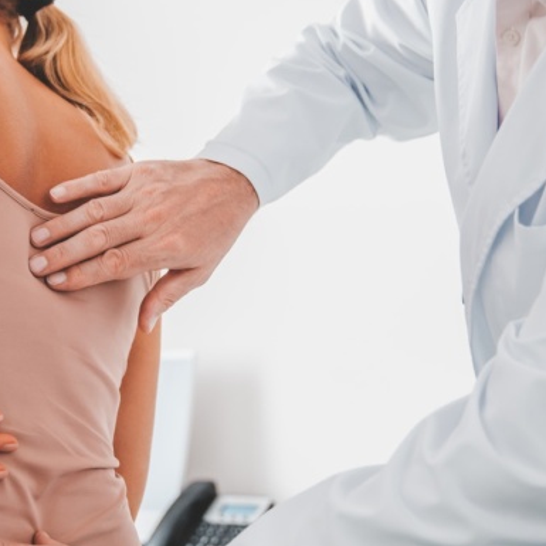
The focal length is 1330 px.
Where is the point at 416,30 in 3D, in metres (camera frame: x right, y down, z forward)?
(0.16, -0.27, 1.50)

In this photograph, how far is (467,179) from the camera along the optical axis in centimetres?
127

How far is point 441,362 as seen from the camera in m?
2.58

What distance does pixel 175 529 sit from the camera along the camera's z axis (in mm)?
2520

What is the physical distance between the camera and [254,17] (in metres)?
2.89

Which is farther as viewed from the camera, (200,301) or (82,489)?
(200,301)

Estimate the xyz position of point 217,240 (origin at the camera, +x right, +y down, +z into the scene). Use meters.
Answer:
(-0.05, -0.03, 1.28)

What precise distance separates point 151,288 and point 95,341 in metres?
0.16

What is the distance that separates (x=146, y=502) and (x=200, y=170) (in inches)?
61.6

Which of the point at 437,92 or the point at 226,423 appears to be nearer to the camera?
the point at 437,92

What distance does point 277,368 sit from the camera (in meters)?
2.78

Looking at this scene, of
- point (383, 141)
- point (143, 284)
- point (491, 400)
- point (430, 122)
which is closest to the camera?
point (491, 400)

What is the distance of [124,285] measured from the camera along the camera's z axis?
1143 mm

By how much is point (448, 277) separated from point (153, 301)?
146cm

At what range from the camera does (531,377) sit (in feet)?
3.10

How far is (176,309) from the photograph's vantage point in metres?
2.96

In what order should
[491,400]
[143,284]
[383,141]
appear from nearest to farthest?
[491,400]
[143,284]
[383,141]

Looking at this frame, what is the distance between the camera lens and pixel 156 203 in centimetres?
119

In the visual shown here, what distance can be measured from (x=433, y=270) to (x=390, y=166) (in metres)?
0.24

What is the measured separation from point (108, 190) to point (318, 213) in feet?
5.47

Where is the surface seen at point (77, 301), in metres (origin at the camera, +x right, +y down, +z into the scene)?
(-0.16, 0.02, 1.07)

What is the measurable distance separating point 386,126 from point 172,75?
149 cm

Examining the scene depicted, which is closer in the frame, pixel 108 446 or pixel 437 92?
pixel 108 446
